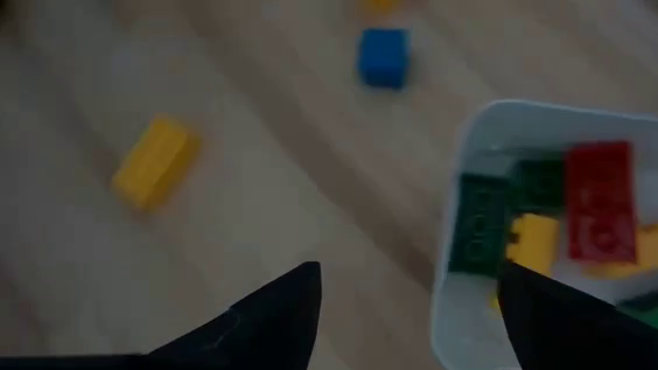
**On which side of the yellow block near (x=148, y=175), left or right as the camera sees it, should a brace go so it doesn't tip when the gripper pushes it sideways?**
left

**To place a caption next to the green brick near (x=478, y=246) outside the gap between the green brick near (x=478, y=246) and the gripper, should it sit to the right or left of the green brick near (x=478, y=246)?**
right

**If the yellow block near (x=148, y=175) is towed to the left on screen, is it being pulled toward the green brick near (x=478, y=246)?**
no

